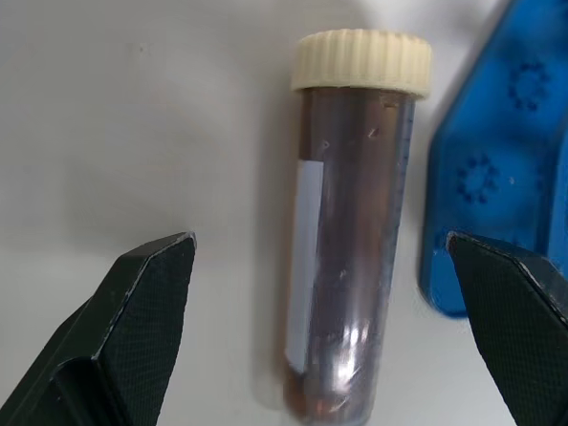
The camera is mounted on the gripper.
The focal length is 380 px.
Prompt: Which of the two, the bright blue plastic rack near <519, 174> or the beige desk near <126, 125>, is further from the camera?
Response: The bright blue plastic rack.

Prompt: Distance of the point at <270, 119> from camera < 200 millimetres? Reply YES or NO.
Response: YES.

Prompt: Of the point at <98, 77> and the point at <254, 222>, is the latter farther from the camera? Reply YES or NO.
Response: YES.

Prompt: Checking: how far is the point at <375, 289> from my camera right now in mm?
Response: Roughly 105 millimetres.

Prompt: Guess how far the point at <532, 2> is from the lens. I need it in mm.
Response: Roughly 122 millimetres.

